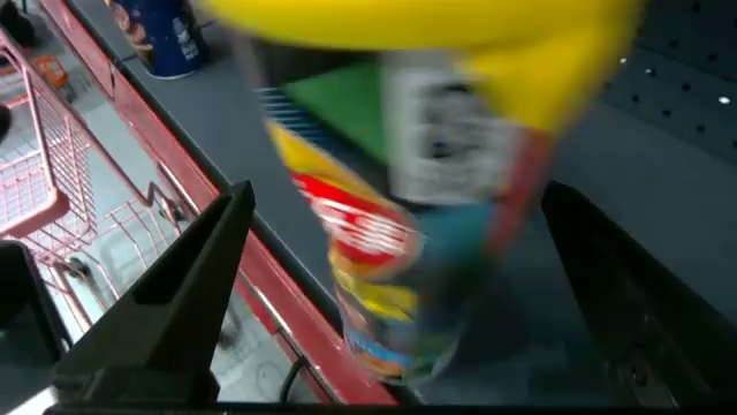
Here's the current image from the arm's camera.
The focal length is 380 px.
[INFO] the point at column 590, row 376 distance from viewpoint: 7.6 inches
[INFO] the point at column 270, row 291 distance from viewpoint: 8.9 inches
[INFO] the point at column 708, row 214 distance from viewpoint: 9.7 inches
